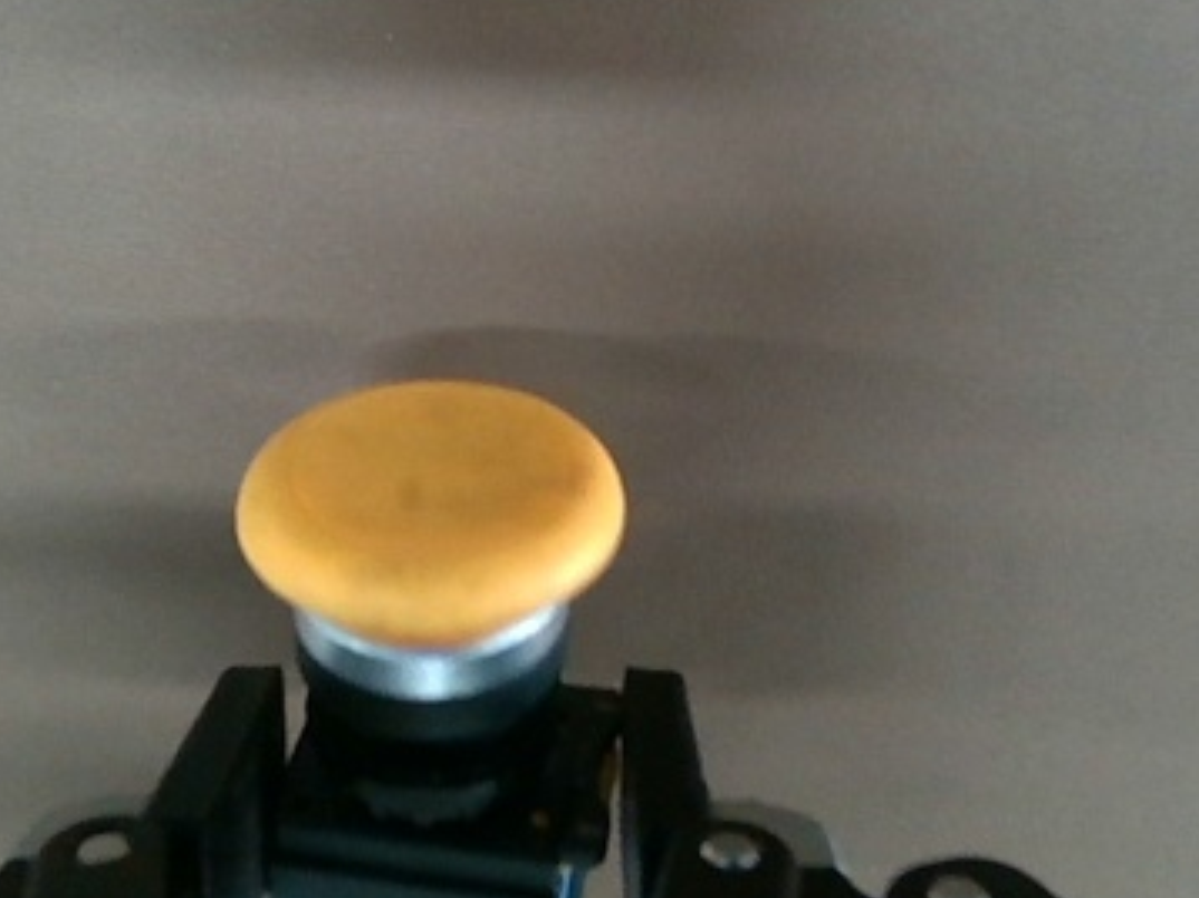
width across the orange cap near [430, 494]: 4 cm
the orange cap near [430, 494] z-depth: 13 cm
